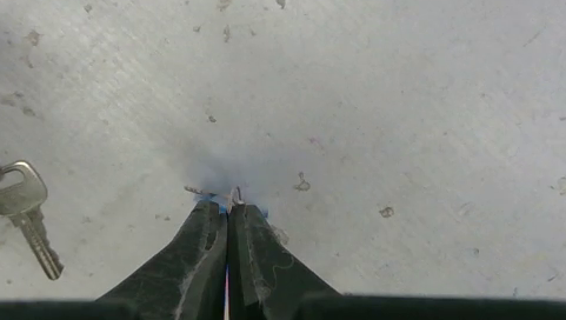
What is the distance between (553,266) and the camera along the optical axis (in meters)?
0.23

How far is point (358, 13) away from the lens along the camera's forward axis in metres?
0.19

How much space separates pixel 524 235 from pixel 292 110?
0.374ft

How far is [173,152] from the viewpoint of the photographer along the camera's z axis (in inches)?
7.78

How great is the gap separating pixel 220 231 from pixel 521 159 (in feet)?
0.49

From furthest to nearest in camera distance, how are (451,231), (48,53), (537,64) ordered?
(451,231) → (537,64) → (48,53)

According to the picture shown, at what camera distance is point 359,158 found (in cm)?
20.6

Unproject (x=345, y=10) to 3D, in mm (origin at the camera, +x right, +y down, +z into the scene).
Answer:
(22, -55, 187)

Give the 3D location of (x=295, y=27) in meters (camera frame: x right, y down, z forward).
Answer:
(0.004, -0.048, 0.187)

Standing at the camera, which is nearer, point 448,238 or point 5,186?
point 5,186

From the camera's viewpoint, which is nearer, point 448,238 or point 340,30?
point 340,30

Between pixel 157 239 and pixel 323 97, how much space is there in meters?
0.09

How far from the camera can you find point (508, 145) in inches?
8.31

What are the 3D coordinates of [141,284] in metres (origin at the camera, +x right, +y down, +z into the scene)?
(-0.023, 0.020, 0.081)

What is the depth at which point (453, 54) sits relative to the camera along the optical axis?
7.74 inches

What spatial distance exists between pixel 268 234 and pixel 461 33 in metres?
0.12

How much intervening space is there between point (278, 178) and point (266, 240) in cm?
9.9

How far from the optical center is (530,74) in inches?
7.96

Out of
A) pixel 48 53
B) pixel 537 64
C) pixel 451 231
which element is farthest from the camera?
pixel 451 231

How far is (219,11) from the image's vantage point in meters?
0.18

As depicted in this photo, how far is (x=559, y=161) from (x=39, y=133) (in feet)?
0.68

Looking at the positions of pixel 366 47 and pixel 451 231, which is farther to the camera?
pixel 451 231

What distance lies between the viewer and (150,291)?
78 millimetres
